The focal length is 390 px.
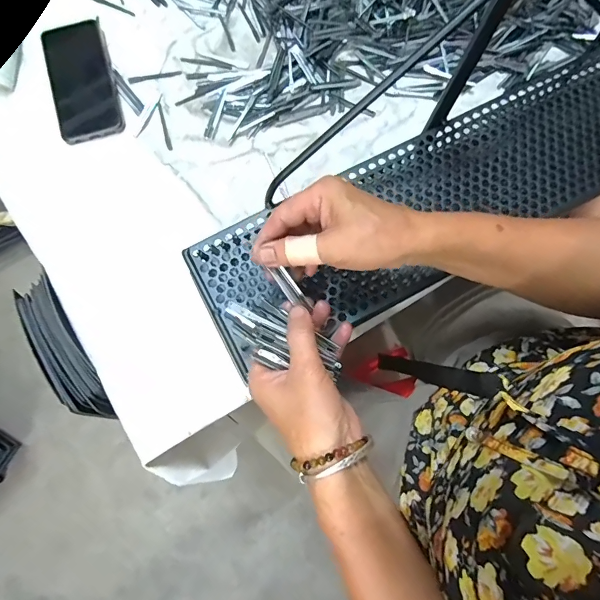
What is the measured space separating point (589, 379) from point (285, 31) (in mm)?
531

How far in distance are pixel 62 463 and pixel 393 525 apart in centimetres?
97.4

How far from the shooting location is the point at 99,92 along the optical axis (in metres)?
0.496

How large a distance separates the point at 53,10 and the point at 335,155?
1.394 feet

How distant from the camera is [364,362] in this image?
89.2cm

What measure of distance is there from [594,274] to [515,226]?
0.248 feet

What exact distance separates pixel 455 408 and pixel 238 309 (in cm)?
24.3

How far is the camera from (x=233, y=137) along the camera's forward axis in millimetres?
479

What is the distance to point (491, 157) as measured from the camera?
0.408m

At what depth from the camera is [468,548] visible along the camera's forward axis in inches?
9.35

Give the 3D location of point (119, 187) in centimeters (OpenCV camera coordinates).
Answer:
(-21.8, -13.6, 46.6)

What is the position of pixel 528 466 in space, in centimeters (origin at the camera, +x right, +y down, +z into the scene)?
(13.8, 10.1, 23.3)

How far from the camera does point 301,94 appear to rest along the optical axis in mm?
491

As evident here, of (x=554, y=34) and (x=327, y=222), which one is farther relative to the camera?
(x=554, y=34)

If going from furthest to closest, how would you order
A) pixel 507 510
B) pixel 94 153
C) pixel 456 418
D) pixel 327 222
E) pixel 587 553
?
pixel 94 153 → pixel 456 418 → pixel 327 222 → pixel 507 510 → pixel 587 553

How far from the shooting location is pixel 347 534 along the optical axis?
0.825 feet

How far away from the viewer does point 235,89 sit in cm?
49.1

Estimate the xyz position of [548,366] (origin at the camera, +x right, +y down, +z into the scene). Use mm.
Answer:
(180, 48, 279)

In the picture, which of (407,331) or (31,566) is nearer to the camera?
(407,331)

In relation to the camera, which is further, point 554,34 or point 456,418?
point 554,34

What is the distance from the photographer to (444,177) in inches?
15.70

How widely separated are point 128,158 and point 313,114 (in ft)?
0.780

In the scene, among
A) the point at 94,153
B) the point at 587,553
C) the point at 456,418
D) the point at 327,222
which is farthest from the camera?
the point at 94,153
